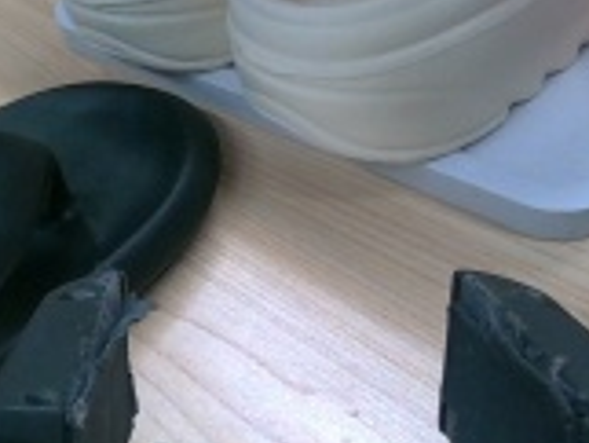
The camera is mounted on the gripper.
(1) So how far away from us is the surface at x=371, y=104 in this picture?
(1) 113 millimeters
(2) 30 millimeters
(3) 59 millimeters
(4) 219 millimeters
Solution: 4
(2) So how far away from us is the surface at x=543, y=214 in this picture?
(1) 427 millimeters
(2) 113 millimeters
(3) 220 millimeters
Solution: 3
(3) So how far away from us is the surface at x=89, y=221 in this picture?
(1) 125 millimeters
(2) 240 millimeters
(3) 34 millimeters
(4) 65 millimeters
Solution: 2
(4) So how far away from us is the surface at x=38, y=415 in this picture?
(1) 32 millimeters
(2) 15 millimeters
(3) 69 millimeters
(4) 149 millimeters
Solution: 3
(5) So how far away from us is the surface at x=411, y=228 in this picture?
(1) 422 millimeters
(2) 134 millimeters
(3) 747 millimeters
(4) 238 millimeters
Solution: 4
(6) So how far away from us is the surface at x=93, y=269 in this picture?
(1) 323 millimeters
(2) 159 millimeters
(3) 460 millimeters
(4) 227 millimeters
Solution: 4
